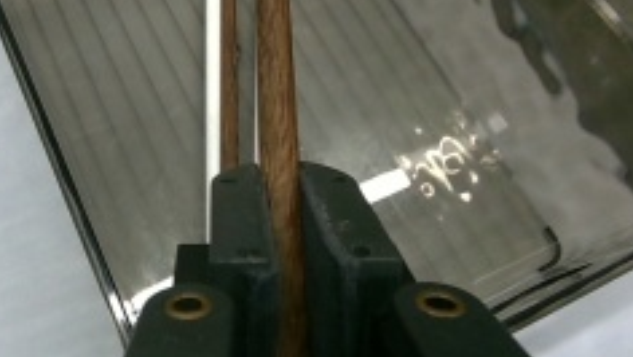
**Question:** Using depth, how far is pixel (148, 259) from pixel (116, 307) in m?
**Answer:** 0.019

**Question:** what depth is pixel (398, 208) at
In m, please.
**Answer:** 0.221

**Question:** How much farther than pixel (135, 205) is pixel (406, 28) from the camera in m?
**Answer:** 0.049

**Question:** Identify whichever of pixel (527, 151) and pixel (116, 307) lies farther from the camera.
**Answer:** pixel (527, 151)

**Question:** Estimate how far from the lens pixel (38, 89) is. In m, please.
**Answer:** 0.211

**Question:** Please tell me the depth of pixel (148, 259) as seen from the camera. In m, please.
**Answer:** 0.196

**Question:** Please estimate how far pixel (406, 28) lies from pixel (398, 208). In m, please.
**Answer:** 0.080

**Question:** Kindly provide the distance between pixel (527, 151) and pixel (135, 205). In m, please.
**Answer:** 0.151

